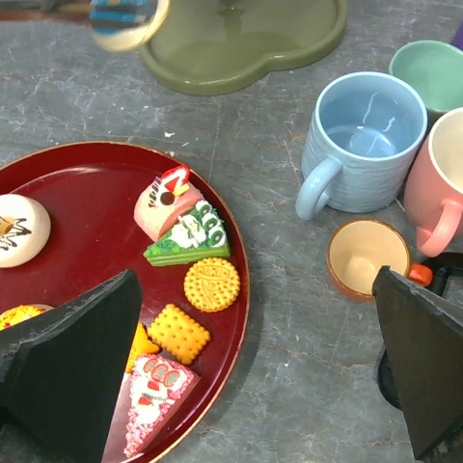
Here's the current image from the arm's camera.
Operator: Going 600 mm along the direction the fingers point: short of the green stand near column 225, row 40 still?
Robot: No
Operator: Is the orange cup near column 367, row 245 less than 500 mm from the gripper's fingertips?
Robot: Yes
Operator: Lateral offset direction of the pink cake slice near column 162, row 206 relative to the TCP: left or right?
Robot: left
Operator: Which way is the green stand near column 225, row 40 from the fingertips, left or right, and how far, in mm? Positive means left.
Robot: 40
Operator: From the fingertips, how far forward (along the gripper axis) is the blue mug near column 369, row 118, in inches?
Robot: 9.7
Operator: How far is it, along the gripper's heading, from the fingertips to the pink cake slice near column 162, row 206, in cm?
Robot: 15.3
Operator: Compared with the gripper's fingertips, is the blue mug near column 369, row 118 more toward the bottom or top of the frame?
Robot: Top
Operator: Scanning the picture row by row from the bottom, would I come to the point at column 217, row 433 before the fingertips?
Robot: Yes
